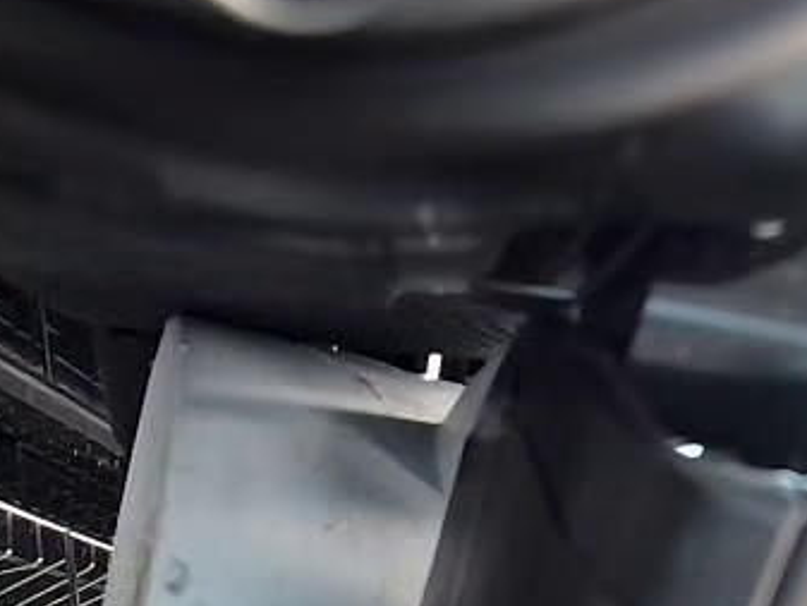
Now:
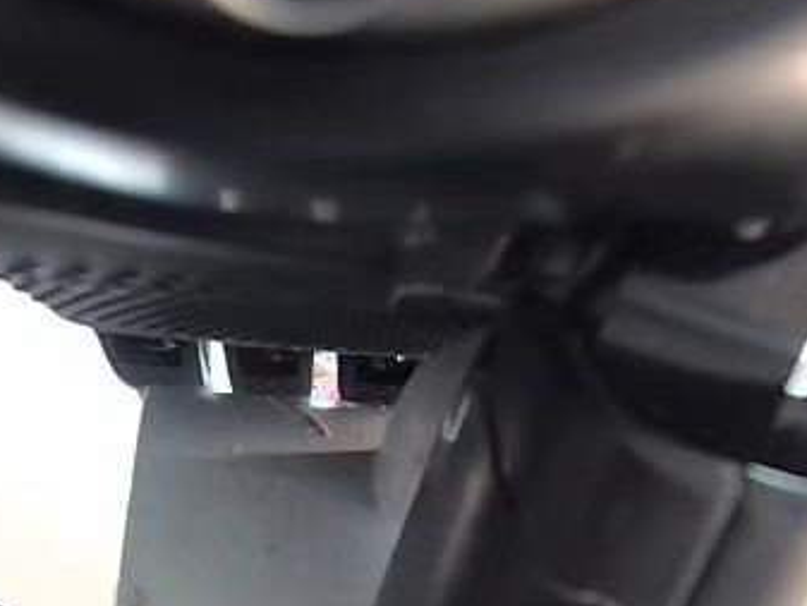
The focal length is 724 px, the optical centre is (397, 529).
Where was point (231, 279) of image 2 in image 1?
on the gripper
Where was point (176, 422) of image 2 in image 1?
moved
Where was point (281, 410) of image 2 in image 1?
moved
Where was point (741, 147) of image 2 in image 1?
on the gripper
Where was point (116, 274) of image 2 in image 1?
on the gripper
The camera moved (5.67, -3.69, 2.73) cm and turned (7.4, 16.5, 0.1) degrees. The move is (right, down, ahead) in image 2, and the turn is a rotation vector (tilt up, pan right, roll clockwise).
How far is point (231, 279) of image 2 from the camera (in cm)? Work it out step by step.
Match in image 1: it moves with the camera, so can't triangulate
Depth ≈ 5.9 cm
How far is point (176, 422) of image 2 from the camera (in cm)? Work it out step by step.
Match in image 1: it moved, so can't triangulate
Depth ≈ 9.0 cm
